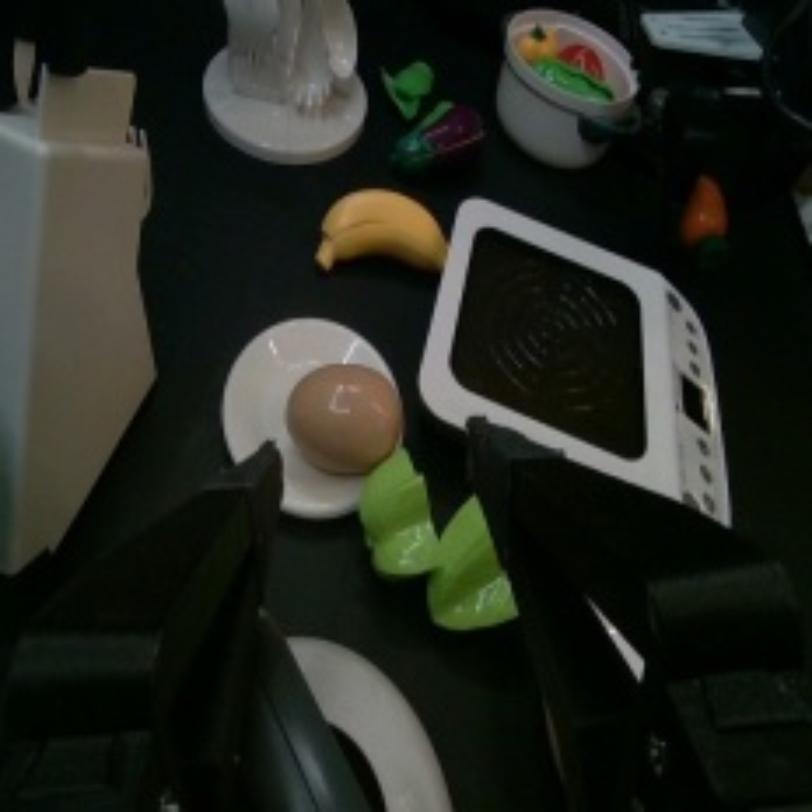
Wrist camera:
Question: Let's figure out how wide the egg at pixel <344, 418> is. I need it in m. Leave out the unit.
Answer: 0.052

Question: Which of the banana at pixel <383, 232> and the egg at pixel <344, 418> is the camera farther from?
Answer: banana

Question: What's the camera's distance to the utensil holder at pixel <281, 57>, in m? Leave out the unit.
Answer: 0.375

